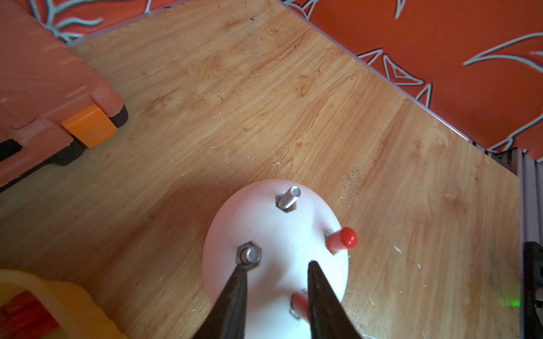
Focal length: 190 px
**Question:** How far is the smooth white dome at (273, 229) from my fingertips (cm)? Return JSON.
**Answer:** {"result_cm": 3.0}

